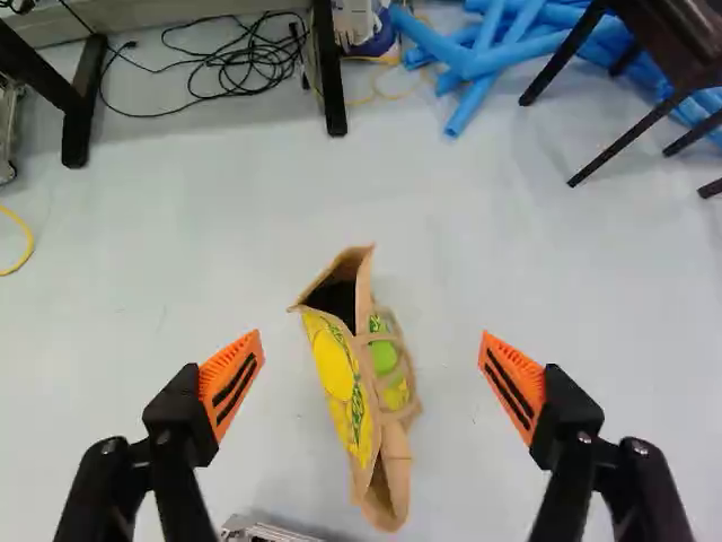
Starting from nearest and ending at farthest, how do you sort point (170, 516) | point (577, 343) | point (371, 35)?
1. point (170, 516)
2. point (577, 343)
3. point (371, 35)

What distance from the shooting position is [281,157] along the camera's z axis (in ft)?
3.00

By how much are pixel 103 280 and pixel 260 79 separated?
0.86m

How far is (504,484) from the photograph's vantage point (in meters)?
0.71

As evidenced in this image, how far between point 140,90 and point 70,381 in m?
1.01

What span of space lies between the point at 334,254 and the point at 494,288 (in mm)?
507

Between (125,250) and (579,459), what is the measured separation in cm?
112.6

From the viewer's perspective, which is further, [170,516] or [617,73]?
[617,73]

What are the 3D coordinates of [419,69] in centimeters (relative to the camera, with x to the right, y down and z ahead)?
(17.7, -80.1, 101.0)

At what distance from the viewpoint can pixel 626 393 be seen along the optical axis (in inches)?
30.39

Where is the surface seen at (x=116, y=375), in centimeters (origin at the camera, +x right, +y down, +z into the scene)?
(-71.9, 26.4, 74.3)

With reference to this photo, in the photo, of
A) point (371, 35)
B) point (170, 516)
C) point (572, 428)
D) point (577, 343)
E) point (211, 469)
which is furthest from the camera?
point (371, 35)

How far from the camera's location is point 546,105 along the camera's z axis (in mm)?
994

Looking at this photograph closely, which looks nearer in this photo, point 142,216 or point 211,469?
point 211,469

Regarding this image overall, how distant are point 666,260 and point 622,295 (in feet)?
0.72

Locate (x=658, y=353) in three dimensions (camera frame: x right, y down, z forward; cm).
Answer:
(87.3, 22.1, 80.0)

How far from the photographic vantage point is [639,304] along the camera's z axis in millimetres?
833

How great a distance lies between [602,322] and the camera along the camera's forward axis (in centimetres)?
81.8

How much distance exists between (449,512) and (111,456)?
33.77 inches

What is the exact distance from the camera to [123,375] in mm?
744

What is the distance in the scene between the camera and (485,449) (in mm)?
729

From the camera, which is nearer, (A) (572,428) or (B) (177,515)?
(B) (177,515)

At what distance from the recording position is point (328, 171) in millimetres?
909
